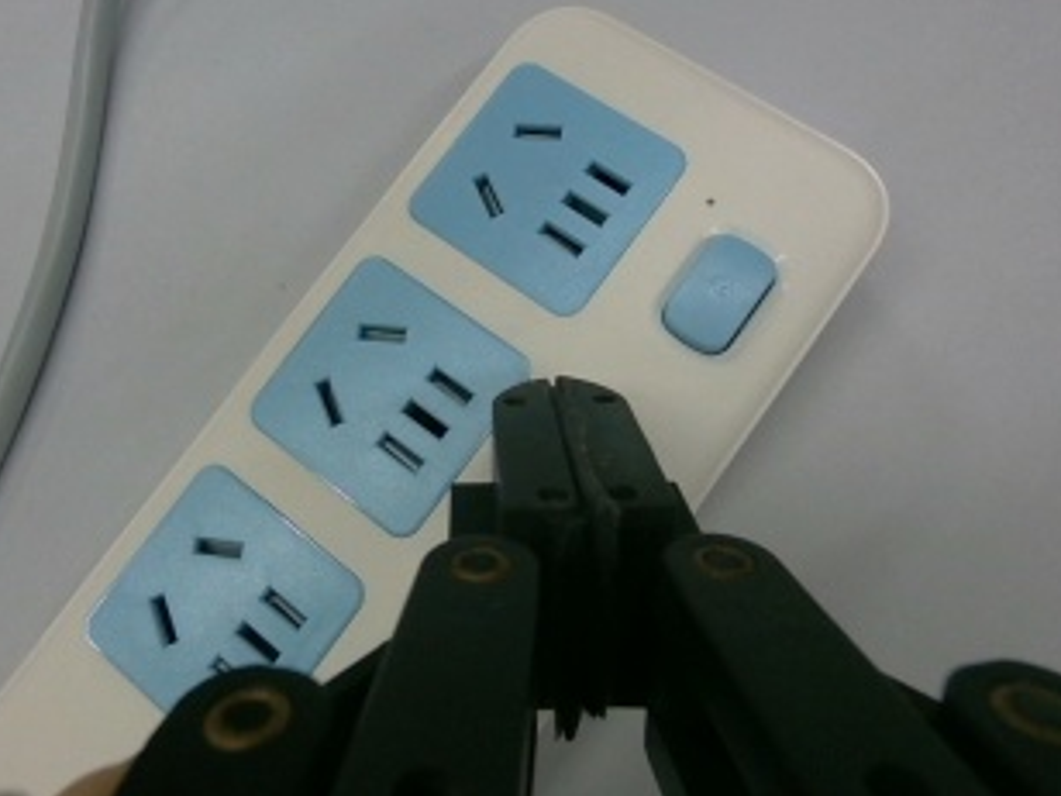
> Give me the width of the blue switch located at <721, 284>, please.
1.1cm
